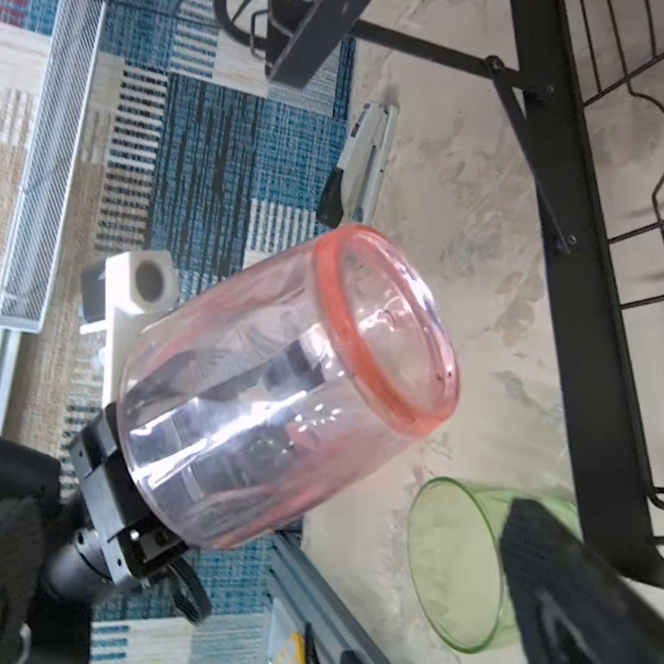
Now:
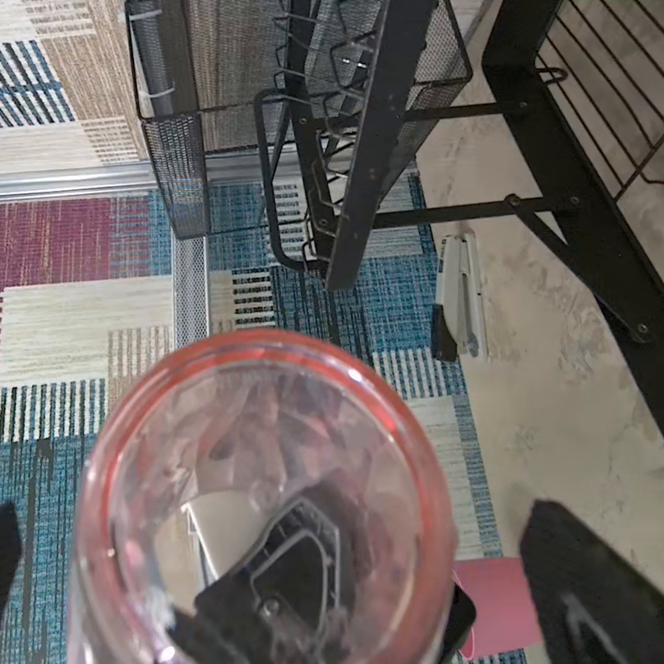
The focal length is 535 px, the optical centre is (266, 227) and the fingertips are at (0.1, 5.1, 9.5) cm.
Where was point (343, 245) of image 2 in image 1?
[311, 26]
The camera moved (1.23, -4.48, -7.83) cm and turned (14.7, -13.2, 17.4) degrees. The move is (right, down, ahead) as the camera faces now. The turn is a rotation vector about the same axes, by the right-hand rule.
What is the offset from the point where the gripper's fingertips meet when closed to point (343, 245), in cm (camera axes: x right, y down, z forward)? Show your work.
Same point in image 1: (311, 26)
Lens distortion: small, but non-square pixels can throw off triangulation
Estimated depth ~ 30.3 cm
Right of the camera = (x - centre x) * depth / focal length = (343 - 266) * 30.3 / 535 = 4.4 cm
Down from the camera = (y - centre y) * depth / focal length = (245 - 227) * 30.3 / 535 = 1.0 cm
Offset = (right, down, depth) - fingertips = (4.4, 1.0, 30.3) - (0.1, 5.1, 9.5) = (4.3, -4.1, 20.8) cm
Between the fingers? no
